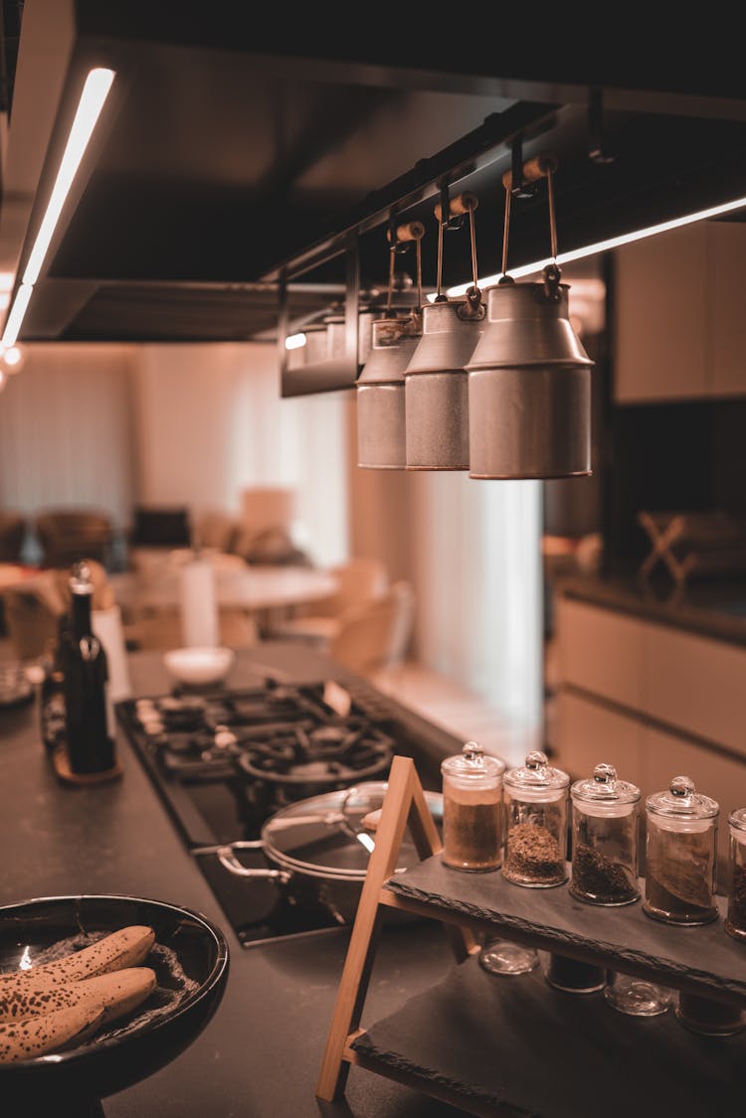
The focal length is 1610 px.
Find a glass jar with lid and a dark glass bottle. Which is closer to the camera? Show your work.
Glass jar with lid: at (680, 855), depth ≈ 124.6 cm
Dark glass bottle: at (86, 686), depth ≈ 211.9 cm
Comparison: 124.6 < 211.9
Closer to the camera: glass jar with lid
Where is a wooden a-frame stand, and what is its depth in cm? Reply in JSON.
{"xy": [370, 914], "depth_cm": 131.4}
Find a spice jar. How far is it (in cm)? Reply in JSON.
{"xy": [604, 839], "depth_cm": 128.8}
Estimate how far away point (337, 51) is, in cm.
104.8
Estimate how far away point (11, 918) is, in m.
1.427
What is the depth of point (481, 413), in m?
1.139
